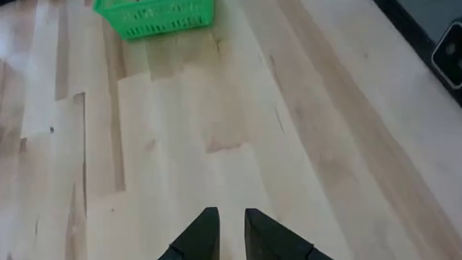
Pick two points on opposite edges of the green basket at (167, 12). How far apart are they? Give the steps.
Physical size ≈ 13.4 cm
Edge pixels: (103, 16), (213, 16)
Size in the image = 213 - 103 = 110 px
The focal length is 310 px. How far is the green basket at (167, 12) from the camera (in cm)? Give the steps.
Distance from the camera = focal length * physical size / size in the image = 310 * 13.4 / 110 = 37.8 cm
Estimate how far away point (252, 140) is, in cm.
30.2
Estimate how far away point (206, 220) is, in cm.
9.4
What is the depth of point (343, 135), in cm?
28.3
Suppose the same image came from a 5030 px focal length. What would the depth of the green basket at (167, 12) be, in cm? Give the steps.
Distance from the camera = focal length * physical size / size in the image = 5030 * 13.4 / 110 = 612.7 cm
